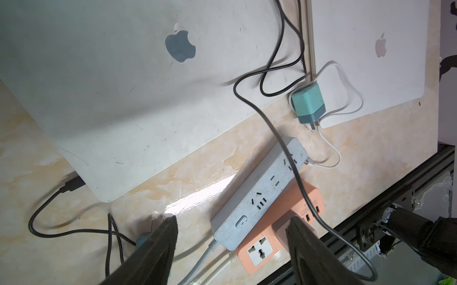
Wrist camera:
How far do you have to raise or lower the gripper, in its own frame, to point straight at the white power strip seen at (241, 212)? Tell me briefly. Shift 4 inches down.
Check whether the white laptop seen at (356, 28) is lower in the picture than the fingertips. No.
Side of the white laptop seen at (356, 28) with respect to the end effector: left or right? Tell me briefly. That's right.
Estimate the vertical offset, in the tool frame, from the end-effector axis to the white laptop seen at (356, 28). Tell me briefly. Move the gripper 5 inches up.
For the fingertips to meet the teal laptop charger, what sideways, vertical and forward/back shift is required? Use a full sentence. It needs 4 inches to the right, 1 inch up and 6 inches forward.
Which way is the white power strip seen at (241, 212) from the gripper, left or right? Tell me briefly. Should be right.
